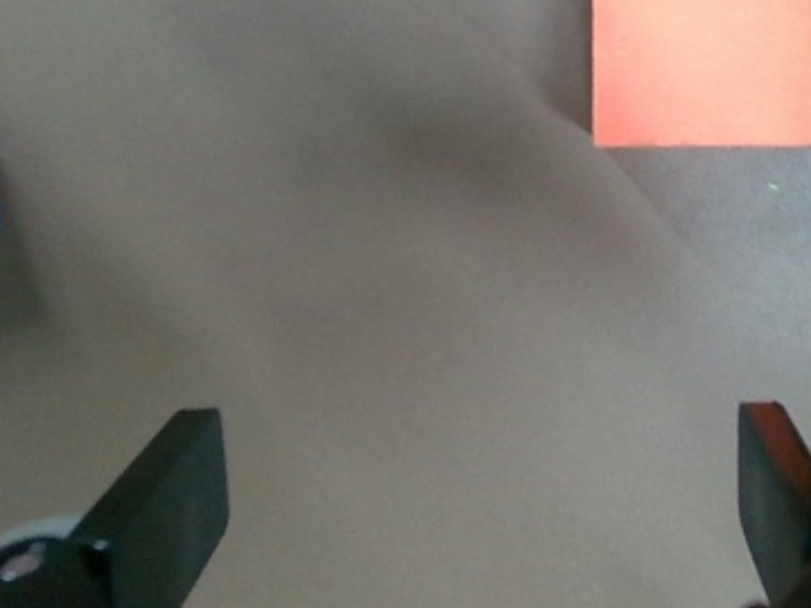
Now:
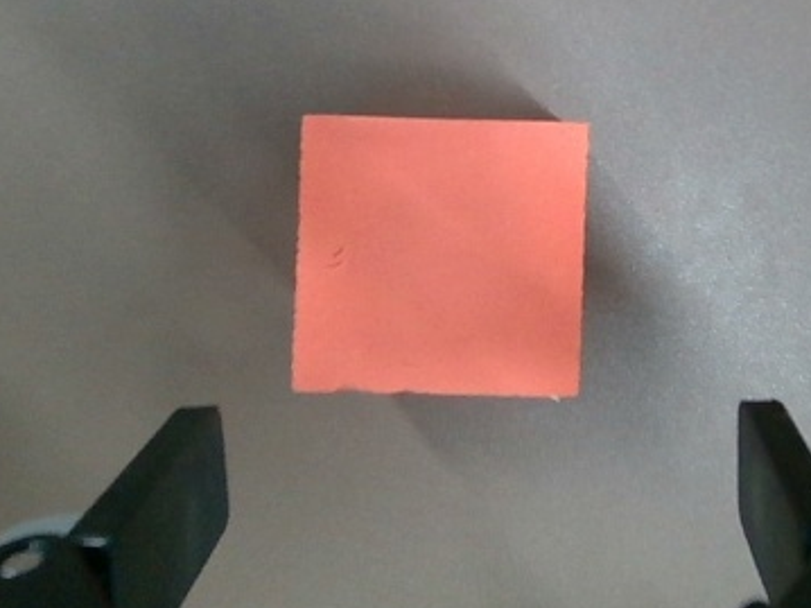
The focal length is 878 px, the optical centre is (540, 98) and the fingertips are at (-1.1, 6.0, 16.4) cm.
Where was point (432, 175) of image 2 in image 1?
out of view
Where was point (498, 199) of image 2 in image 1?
out of view
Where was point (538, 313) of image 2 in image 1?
[783, 79]
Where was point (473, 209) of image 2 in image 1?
[728, 0]
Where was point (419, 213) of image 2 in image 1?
[685, 5]
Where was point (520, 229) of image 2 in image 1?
[765, 14]
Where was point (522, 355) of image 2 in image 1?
[772, 113]
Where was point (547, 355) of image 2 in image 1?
[792, 113]
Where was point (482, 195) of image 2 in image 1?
out of view
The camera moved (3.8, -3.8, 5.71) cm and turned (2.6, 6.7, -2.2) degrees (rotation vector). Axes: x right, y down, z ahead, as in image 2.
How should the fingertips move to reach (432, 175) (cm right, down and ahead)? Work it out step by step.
Same point in image 1: out of view, so can't triangulate
Estimated depth ≈ 18.6 cm
Right of the camera = (x − centre x) × depth / focal length = (432 − 540) × 18.6 / 878 = -2.3 cm
Down from the camera = (y − centre y) × depth / focal length = (175 − 98) × 18.6 / 878 = 1.6 cm
Offset = (right, down, depth) − fingertips = (-2.3, 1.6, 18.6) − (-1.1, 6.0, 16.4) = (-1.2, -4.4, 2.2) cm
Between the fingers? no
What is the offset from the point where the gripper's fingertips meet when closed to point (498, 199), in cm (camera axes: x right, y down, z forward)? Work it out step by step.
Same point in image 1: out of view, so can't triangulate
Estimated depth ≈ 18.6 cm
Right of the camera = (x − centre x) × depth / focal length = (498 − 540) × 18.6 / 878 = -0.9 cm
Down from the camera = (y − centre y) × depth / focal length = (199 − 98) × 18.6 / 878 = 2.1 cm
Offset = (right, down, depth) − fingertips = (-0.9, 2.1, 18.6) − (-1.1, 6.0, 16.4) = (0.2, -3.9, 2.2) cm
Between the fingers? no
